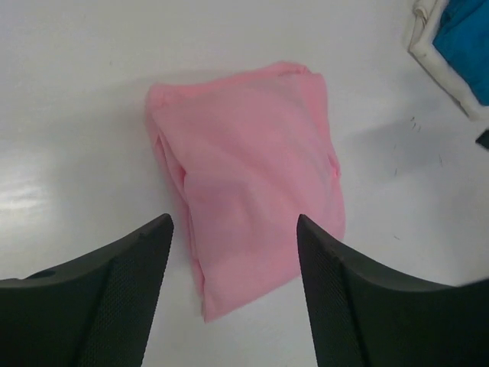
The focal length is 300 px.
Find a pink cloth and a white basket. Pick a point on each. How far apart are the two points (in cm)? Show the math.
Pink cloth: at (241, 141), depth ≈ 25.1 cm
White basket: at (429, 11), depth ≈ 42.4 cm
Difference across the image ≈ 34.0 cm
Depth difference = 42.4 − 25.1 = 17.3 cm
Total distance = √(difference across the image² + depth difference²) = √(34.0² + 17.3²) = 38.1 cm
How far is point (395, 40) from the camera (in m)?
0.42
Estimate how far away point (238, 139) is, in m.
0.25
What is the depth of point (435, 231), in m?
0.49
